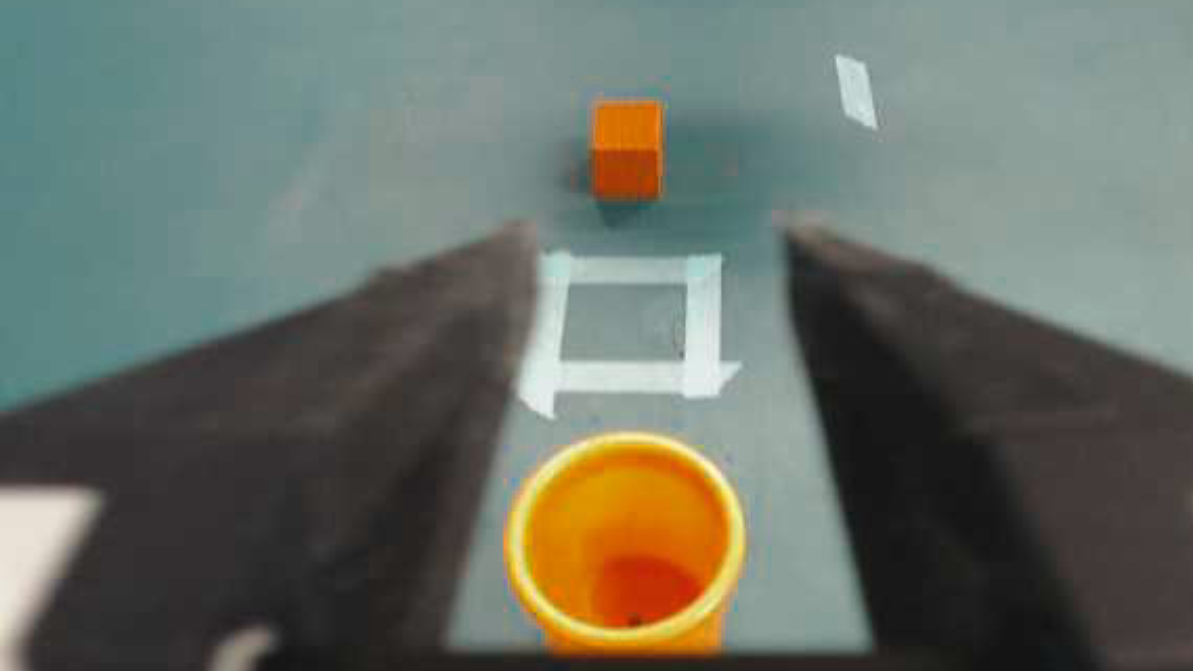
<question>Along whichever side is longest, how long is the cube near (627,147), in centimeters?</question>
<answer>3.7 cm.</answer>
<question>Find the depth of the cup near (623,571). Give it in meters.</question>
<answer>0.378 m.</answer>
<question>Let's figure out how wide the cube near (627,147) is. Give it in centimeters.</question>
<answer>2.5 cm.</answer>
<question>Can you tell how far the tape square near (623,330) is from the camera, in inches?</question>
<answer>17.7 in.</answer>
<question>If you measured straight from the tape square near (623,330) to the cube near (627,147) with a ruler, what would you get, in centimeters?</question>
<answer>6.7 cm.</answer>
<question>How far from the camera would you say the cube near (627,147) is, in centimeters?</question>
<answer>47.4 cm.</answer>
